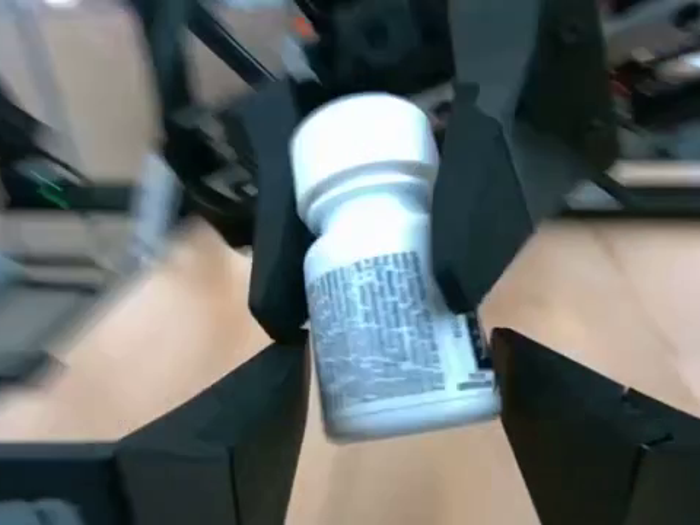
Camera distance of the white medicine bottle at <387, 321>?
About 8.3cm.
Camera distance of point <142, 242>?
About 46.6cm.
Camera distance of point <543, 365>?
About 8.3cm.
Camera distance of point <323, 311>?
About 9.0cm.
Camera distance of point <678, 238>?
About 42.8cm.
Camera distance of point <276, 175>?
About 12.5cm.
